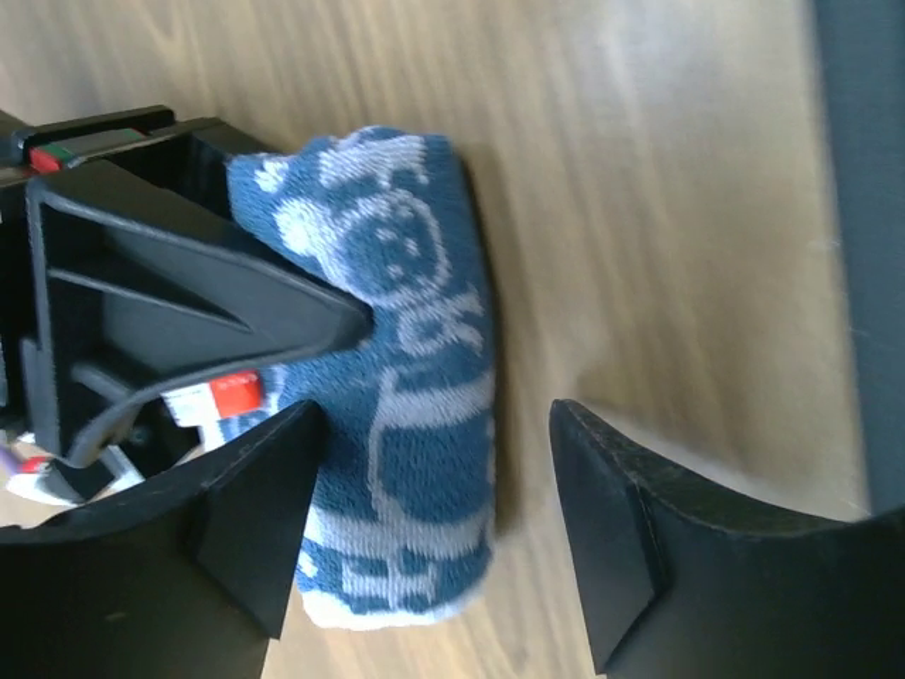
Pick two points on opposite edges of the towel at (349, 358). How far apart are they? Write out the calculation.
Real size ≈ 13.0 cm
Edges: (349, 136), (349, 628)
Size in the image = 628 - 136 = 492 px
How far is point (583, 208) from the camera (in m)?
0.138
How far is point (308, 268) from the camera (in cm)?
13.2
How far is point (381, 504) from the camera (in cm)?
14.2
